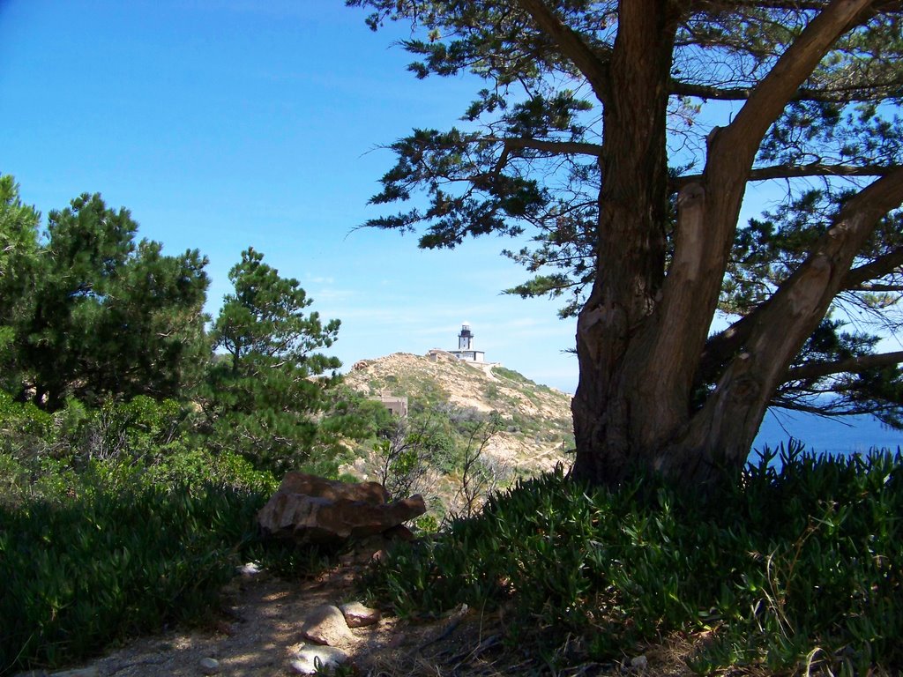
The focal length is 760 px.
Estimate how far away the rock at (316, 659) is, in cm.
390.4
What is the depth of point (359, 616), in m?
4.414
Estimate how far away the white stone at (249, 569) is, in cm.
528.9
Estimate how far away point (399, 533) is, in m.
5.660
